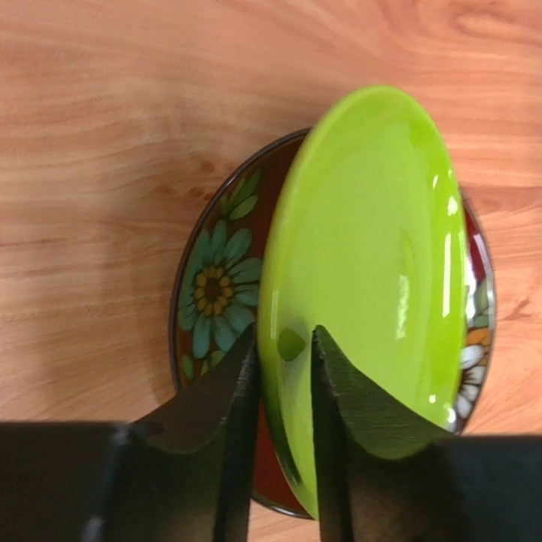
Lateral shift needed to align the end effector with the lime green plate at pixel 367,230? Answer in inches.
Right by 1.1 in
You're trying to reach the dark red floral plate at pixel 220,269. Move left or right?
Left
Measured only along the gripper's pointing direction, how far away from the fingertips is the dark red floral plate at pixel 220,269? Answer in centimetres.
2.2 cm
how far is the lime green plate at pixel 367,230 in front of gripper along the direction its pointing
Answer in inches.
1.6 in
